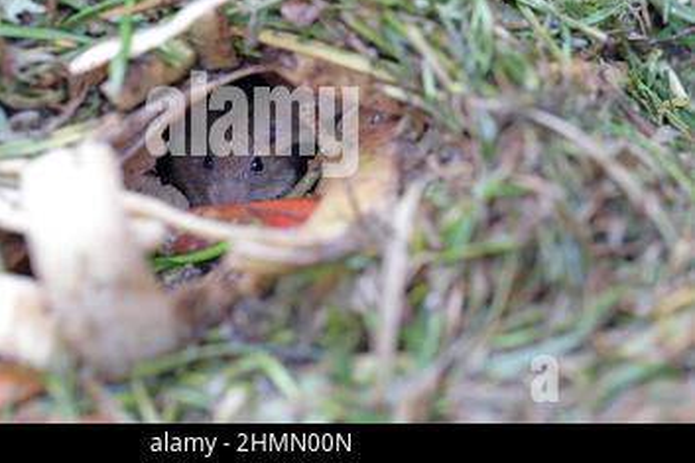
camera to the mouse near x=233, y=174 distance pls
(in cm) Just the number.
39.5
